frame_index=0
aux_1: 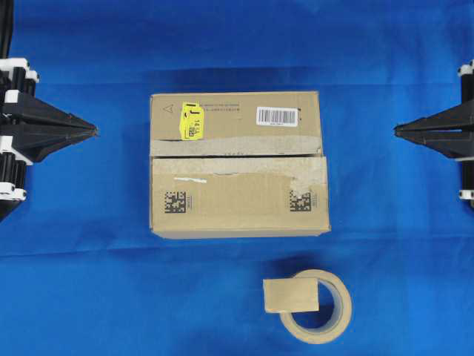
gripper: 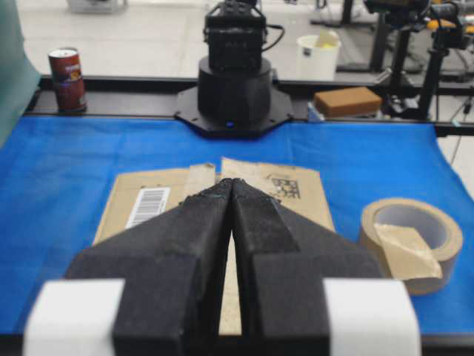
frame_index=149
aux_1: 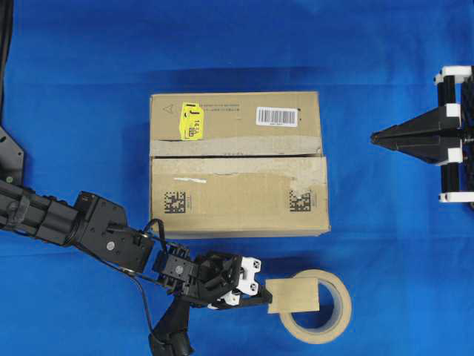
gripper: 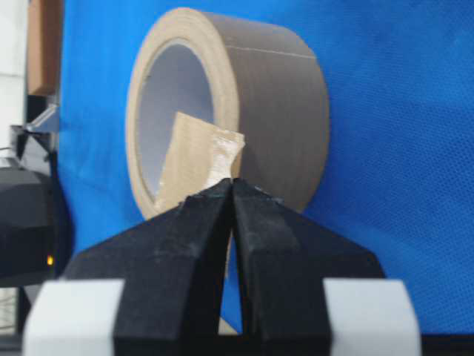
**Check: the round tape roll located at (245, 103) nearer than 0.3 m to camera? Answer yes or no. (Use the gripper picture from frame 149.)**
Yes

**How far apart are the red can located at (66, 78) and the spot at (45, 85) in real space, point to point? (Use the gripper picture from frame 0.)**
0.139 m

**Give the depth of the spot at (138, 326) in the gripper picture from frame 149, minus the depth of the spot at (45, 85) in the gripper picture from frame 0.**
-0.917 m

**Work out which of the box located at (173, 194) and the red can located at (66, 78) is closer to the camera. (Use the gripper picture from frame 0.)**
The box

